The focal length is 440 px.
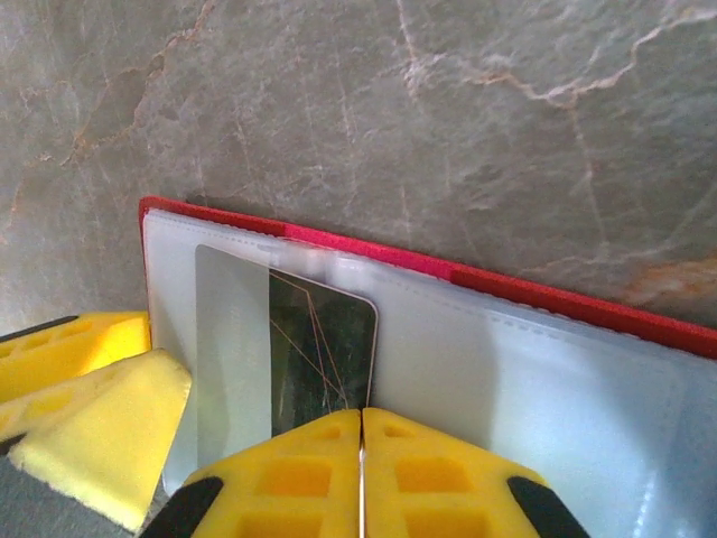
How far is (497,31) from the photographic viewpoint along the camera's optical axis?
0.066 metres

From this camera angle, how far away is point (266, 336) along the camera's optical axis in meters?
0.104

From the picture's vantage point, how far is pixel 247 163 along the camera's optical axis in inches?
4.29

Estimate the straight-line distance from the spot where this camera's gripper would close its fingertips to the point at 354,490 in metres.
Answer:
0.032

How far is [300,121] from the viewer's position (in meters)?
0.095

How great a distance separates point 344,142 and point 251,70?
0.033 m

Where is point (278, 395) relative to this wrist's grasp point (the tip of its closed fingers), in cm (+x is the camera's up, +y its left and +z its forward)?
(0.4, 2.1, 1.2)

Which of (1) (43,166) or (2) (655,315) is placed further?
(1) (43,166)

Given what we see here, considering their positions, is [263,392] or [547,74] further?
[263,392]

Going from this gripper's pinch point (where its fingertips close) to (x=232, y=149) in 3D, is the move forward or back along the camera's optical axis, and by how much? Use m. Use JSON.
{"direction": "forward", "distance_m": 0.018}

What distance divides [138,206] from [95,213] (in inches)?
1.51

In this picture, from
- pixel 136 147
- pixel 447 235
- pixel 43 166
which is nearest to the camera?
pixel 447 235

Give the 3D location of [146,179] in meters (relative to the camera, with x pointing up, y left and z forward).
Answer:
(0.028, 0.071, 0.142)

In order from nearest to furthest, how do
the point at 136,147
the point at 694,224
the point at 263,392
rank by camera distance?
1. the point at 694,224
2. the point at 263,392
3. the point at 136,147

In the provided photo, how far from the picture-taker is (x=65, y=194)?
0.619ft

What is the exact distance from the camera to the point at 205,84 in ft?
0.371

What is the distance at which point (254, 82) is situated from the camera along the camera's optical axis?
10.2 centimetres

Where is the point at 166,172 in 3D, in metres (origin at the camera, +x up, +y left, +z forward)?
(0.029, 0.060, 0.134)

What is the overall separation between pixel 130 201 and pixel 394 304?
4.54 inches

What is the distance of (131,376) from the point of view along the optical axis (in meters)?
0.110

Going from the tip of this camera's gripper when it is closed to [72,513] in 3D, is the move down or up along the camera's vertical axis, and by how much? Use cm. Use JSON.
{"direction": "down", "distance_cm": 1.9}

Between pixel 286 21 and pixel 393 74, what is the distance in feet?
0.101

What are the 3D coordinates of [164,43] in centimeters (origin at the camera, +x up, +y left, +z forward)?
(6.2, 5.5, 12.1)

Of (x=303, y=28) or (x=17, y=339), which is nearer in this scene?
(x=303, y=28)

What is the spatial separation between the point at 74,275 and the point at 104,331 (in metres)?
0.082

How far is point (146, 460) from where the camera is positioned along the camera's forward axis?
4.23 inches
